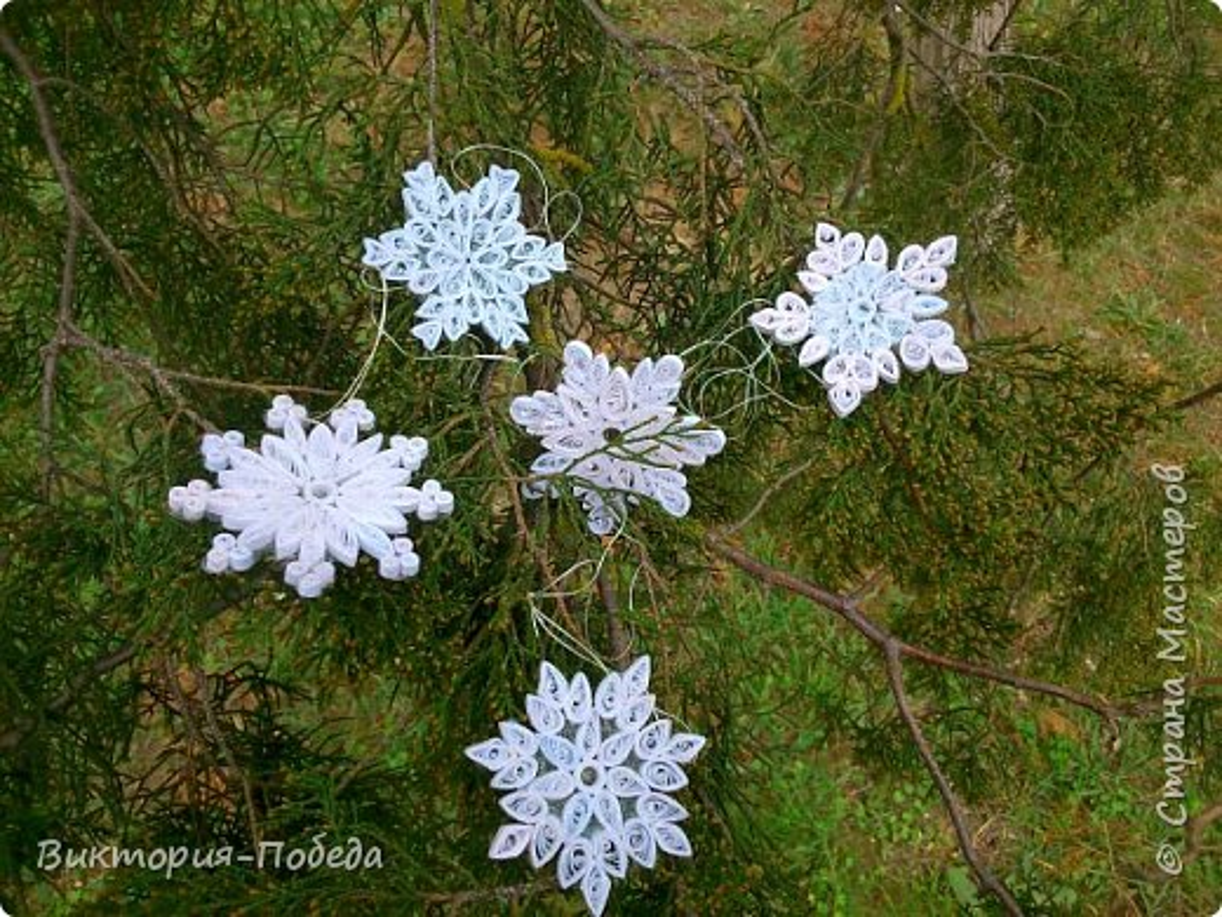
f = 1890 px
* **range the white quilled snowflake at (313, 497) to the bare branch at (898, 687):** 22.0 cm
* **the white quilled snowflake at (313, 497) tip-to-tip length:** 8.8 cm
